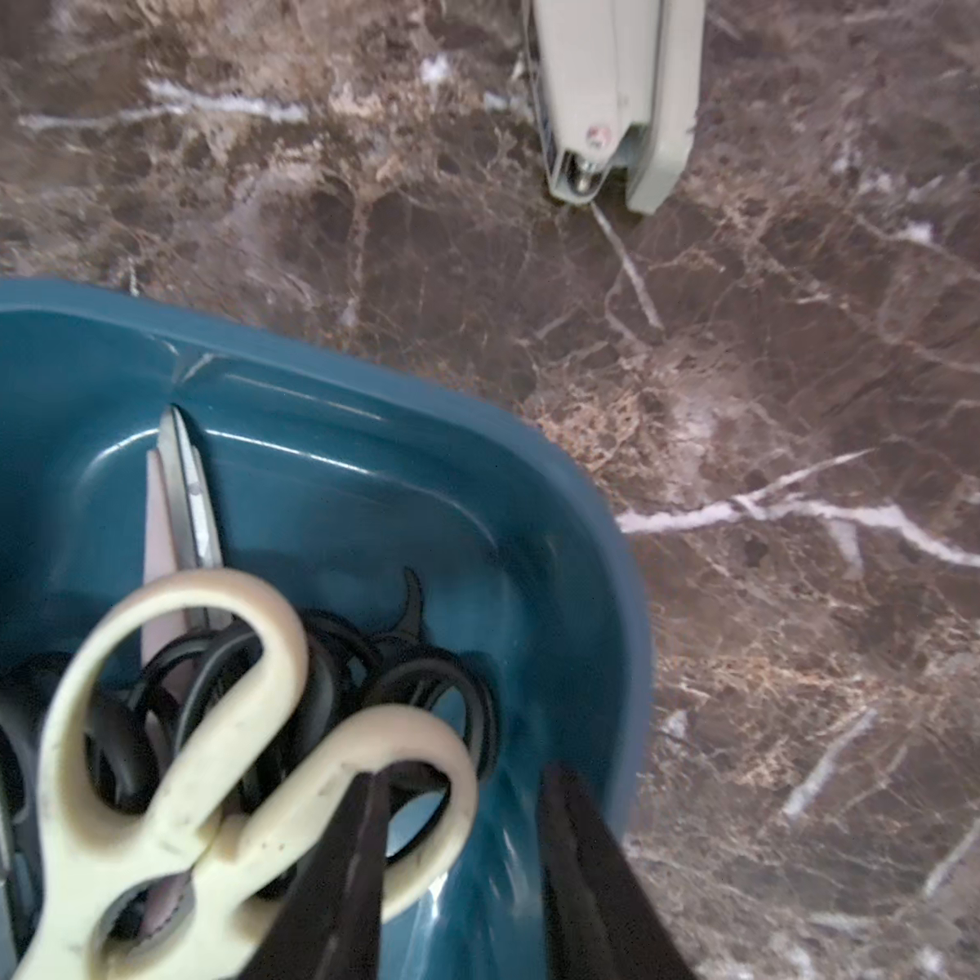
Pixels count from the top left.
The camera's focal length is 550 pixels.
forward gap from the jaw tips along the gripper's pointing direction to the cream scissors:
0.3 inches
lateral correction for the cream scissors:
Left 3.0 inches
the cream scissors vertical displacement from gripper boresight, wrist camera:
Down 1.0 inches
